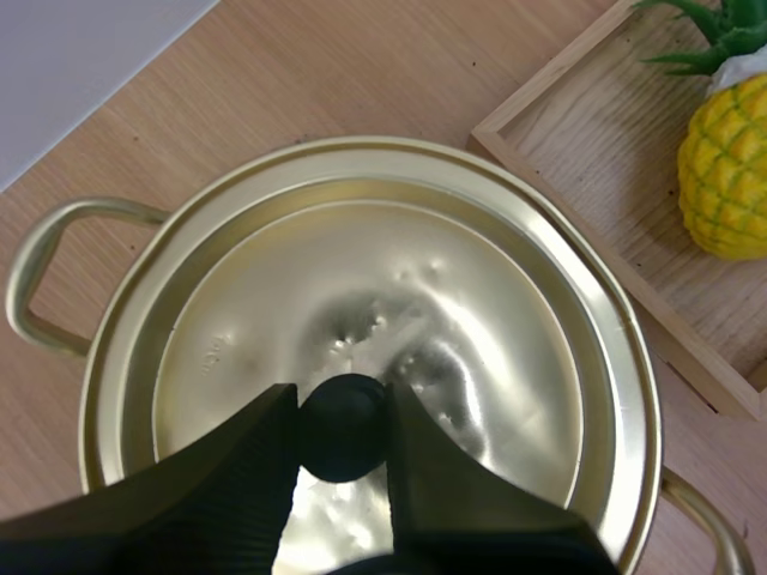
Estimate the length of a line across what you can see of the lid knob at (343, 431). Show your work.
Physical size: about 2.7 cm
Endpoints: (343, 375), (343, 482)
Apparent size = 482 - 375 = 107 px
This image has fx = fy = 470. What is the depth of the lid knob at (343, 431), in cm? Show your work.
Distance = focal length * physical size / apparent size = 470 * 2.7 / 107 = 11.9 cm
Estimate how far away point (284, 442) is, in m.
0.110
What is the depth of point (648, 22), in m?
0.215
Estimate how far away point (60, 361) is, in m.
0.223
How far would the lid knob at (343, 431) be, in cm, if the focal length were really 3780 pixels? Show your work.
Distance = focal length * physical size / apparent size = 3780 * 2.7 / 107 = 95.4 cm
